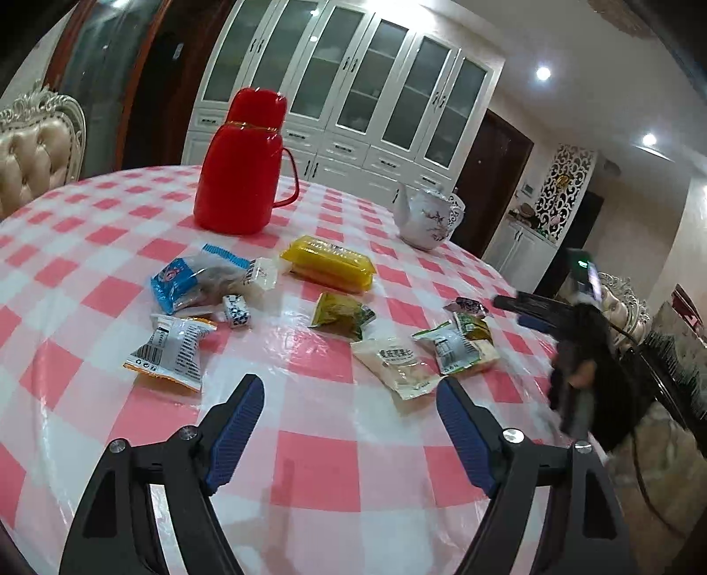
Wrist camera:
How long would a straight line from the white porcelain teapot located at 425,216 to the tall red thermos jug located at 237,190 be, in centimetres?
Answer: Straight line: 41.7 cm.
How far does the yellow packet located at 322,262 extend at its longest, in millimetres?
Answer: Around 115 mm, longest side.
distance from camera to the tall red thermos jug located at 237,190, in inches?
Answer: Somewhere near 13.8 in.
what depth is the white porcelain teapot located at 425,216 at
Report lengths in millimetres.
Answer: 587 mm from the camera.
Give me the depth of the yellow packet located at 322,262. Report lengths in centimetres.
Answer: Close to 33.2 cm.
